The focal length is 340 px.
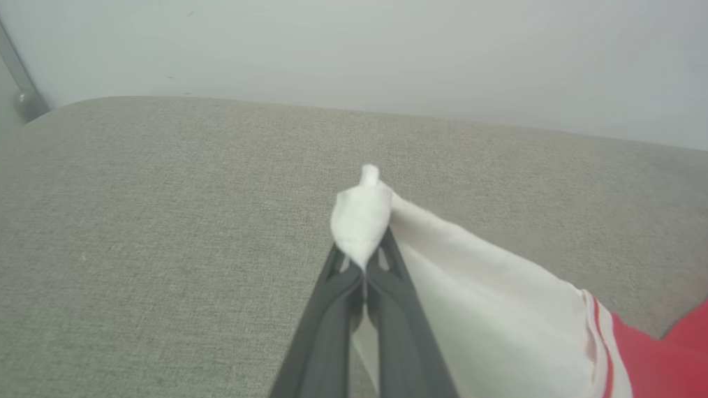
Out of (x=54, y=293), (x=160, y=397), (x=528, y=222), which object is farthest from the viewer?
(x=528, y=222)

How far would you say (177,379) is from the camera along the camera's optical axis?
17.7 cm

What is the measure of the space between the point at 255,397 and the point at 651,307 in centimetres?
25.9

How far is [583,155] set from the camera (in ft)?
1.205

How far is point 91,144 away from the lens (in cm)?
33.2

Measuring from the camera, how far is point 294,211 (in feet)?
0.878

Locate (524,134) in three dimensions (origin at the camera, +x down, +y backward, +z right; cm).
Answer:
(-8.1, -40.9, 21.2)

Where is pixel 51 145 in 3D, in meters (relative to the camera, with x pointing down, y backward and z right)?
(-0.051, -0.333, -0.286)

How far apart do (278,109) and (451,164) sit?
0.222m

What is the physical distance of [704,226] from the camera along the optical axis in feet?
0.915

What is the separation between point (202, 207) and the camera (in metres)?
0.267

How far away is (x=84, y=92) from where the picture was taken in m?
0.657

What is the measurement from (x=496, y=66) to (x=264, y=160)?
1.447 feet

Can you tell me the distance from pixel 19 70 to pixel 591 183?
91.4 cm

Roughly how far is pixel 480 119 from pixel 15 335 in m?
0.642

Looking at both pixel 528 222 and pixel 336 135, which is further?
pixel 336 135

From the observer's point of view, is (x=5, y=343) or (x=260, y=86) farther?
(x=260, y=86)

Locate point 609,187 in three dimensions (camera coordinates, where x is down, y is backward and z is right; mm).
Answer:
(-12, -316, 254)

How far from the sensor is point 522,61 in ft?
1.791

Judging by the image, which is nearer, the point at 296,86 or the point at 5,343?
the point at 5,343

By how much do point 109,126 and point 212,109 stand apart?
103 mm

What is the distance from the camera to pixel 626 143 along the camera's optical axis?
0.412m

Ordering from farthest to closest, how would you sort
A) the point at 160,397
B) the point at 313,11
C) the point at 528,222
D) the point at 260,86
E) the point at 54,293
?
the point at 260,86 > the point at 313,11 > the point at 528,222 > the point at 54,293 > the point at 160,397
